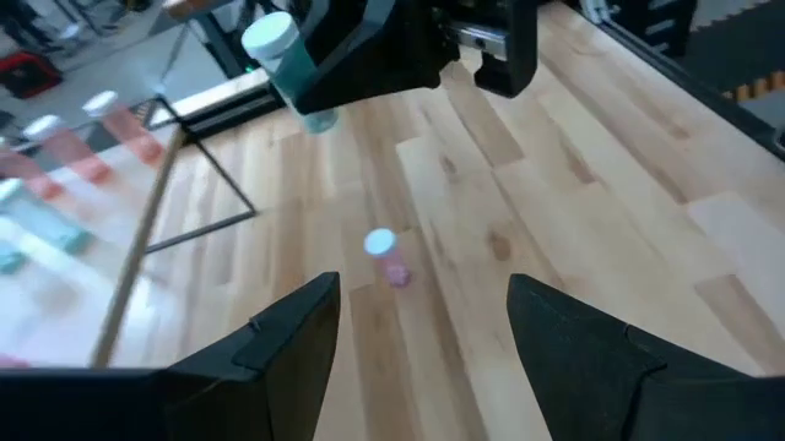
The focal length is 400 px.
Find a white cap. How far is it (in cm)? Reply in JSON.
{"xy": [380, 239], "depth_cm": 33.8}
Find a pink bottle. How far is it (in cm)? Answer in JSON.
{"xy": [102, 108], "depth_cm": 33.7}
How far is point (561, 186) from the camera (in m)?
0.394
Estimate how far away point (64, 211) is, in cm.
35.2
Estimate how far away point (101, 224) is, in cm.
32.2
